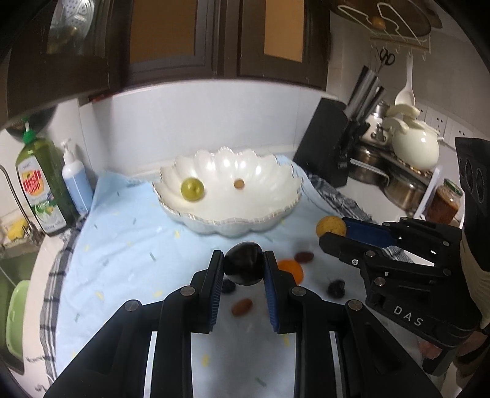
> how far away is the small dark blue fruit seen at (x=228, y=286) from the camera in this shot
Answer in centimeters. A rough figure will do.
23 cm from the camera.
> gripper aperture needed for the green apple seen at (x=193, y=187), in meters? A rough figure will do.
Roughly 0.05 m.
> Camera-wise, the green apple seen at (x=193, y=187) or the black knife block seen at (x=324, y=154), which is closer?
The green apple is nearer.
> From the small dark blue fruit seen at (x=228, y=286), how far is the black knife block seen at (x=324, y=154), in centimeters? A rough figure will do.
Straight line: 39 cm.
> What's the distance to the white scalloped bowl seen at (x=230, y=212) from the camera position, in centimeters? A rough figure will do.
I'd say 36 cm.
